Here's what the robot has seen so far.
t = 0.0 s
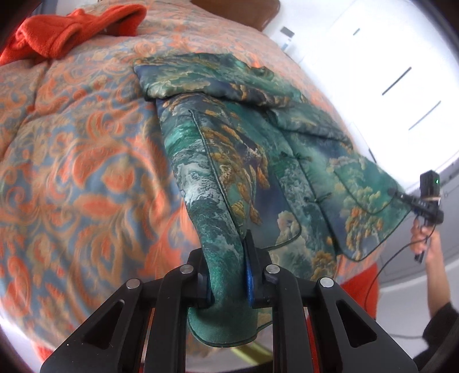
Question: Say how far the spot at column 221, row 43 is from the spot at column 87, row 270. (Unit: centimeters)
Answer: 75.2

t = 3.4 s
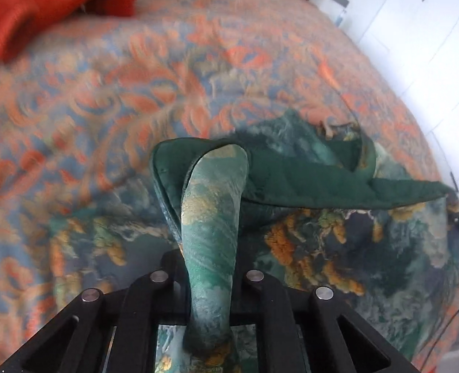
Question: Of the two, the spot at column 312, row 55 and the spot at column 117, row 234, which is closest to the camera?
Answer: spot at column 117, row 234

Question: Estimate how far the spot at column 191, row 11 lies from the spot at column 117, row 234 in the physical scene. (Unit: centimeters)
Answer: 53.5

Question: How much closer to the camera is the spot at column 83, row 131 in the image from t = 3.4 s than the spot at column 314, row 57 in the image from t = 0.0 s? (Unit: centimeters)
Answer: 144.2

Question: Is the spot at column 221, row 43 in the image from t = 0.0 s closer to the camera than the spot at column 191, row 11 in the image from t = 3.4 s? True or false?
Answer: false

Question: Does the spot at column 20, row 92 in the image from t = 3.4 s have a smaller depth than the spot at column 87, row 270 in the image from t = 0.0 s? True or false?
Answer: false

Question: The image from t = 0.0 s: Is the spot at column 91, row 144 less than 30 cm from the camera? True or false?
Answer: true

